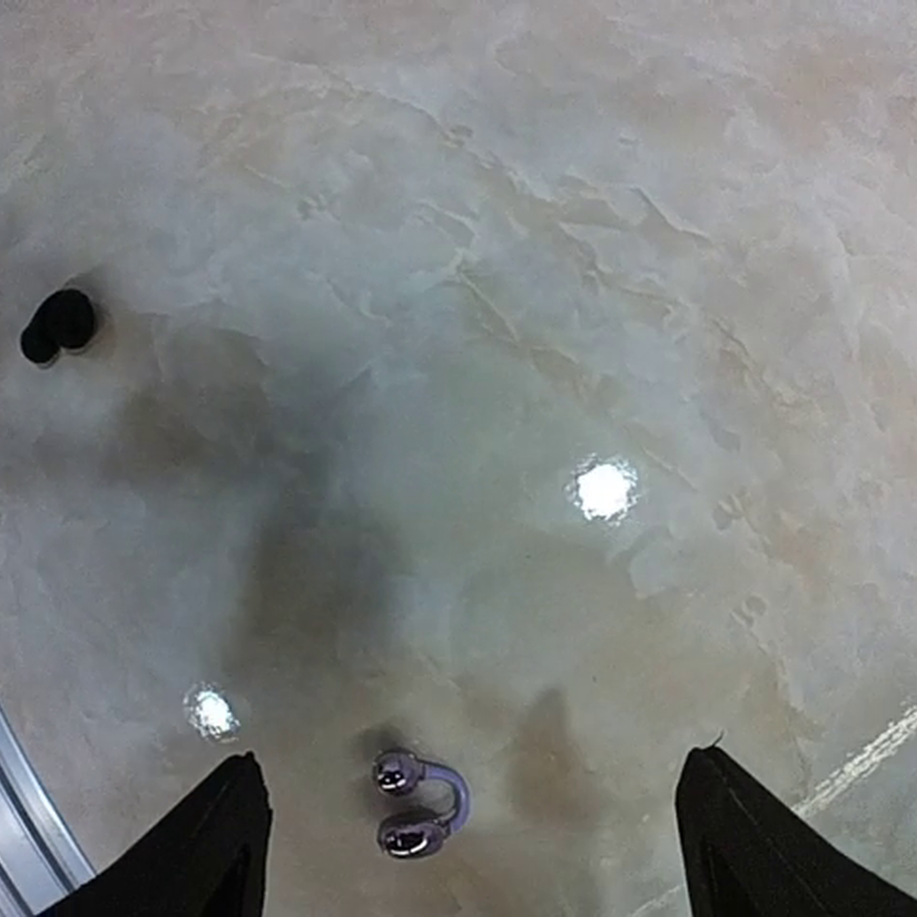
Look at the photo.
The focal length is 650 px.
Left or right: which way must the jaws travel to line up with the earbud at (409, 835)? left
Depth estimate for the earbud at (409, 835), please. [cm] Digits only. 15.5
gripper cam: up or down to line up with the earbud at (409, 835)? down
